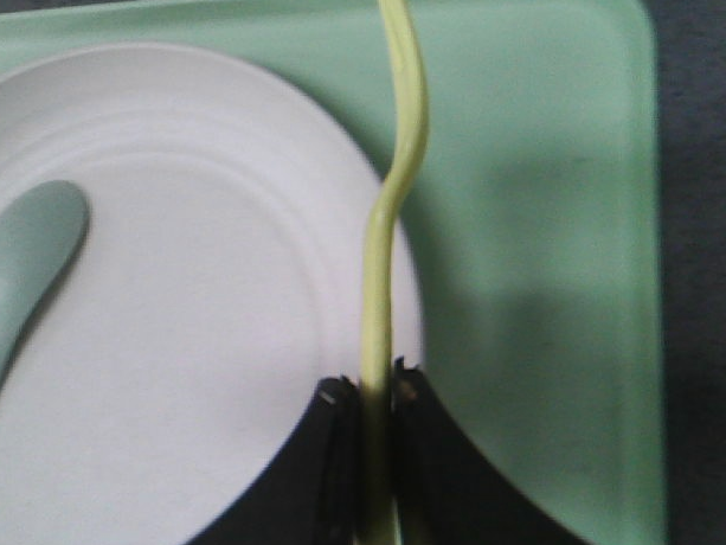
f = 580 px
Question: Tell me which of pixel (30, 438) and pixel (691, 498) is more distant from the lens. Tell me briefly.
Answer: Of pixel (30, 438) and pixel (691, 498), the more remote from the camera is pixel (30, 438).

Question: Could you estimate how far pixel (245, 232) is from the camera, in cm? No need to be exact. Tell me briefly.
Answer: The depth of pixel (245, 232) is 22 cm.

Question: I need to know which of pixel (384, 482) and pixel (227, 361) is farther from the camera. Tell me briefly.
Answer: Of pixel (384, 482) and pixel (227, 361), the more remote from the camera is pixel (227, 361).

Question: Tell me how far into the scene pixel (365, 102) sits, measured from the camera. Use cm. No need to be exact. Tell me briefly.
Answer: From where the picture was taken, pixel (365, 102) is about 22 cm away.

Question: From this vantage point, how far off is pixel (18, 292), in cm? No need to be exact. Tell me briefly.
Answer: From where the picture was taken, pixel (18, 292) is about 21 cm away.

